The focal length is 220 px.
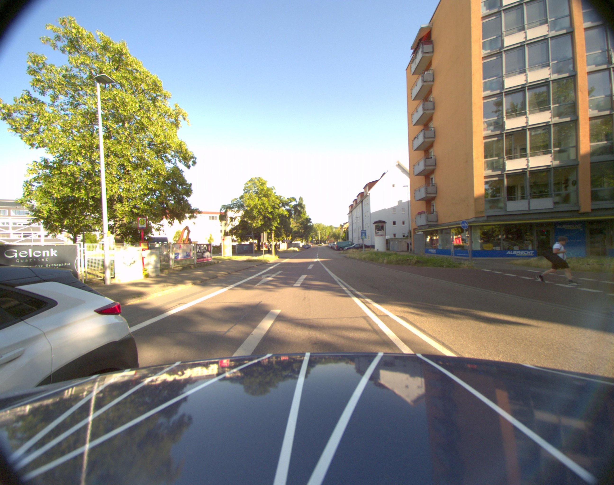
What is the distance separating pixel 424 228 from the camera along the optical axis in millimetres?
22038

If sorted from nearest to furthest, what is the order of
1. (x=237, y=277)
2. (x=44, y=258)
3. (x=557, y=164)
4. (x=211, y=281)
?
(x=44, y=258)
(x=211, y=281)
(x=237, y=277)
(x=557, y=164)

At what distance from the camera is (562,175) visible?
14.5 metres

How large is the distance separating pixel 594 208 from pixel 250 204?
83.5 feet

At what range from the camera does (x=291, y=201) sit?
2492 cm

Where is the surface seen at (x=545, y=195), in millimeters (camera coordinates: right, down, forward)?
(15195, -3193, 13816)

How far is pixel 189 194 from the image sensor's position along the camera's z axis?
13648 millimetres

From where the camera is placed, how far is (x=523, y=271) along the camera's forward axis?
11.0 meters

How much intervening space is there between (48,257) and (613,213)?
91.2ft

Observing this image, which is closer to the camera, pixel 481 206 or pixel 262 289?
pixel 262 289

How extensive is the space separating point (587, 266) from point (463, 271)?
5.00 m

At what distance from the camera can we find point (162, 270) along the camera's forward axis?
1275 cm

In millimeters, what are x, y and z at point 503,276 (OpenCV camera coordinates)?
(9122, 1455, 10070)

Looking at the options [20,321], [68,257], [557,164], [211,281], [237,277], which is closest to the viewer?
[20,321]

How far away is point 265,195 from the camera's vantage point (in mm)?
24670

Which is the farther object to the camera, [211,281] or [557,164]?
[557,164]

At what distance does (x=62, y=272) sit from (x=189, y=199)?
24.8 ft

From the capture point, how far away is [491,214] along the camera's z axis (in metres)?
14.9

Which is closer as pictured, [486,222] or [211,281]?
[211,281]

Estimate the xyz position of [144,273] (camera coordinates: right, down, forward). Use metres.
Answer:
(-8.36, 1.45, 10.99)

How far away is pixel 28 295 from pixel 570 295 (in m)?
11.4

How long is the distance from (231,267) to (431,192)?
64.9 feet

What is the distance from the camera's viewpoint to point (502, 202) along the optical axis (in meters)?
15.8
